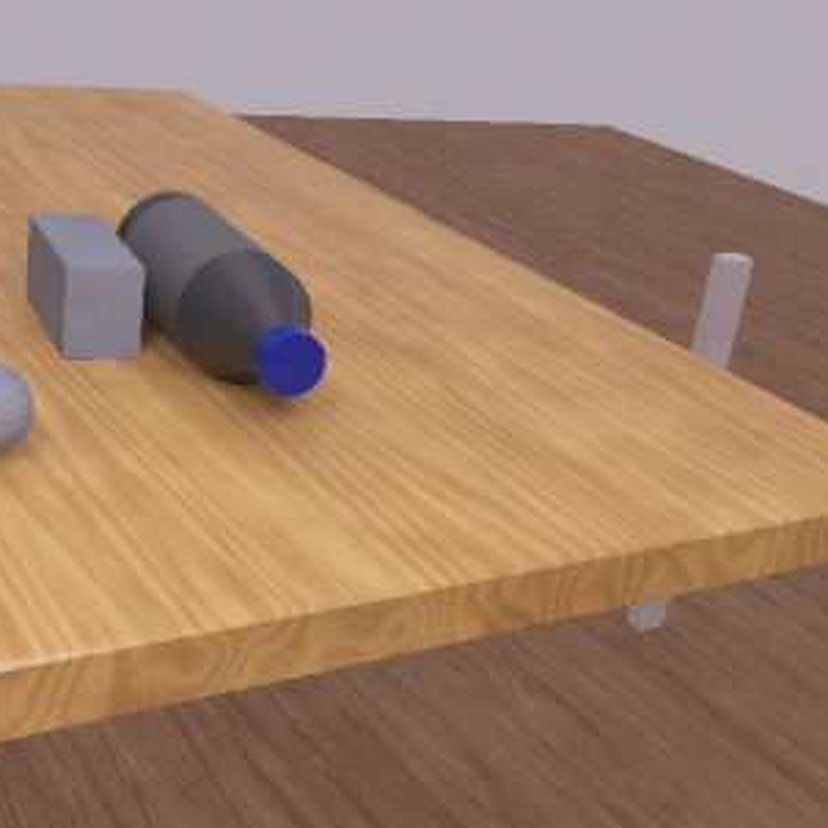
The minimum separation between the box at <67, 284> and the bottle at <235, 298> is 6 mm.
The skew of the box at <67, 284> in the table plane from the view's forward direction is 28°.
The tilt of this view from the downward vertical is 68°.
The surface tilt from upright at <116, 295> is 0°.
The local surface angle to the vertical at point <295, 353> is 0°.
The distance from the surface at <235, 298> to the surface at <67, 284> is 83 mm.
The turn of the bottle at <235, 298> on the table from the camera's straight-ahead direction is 31°.
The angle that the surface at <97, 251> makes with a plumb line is 90°.
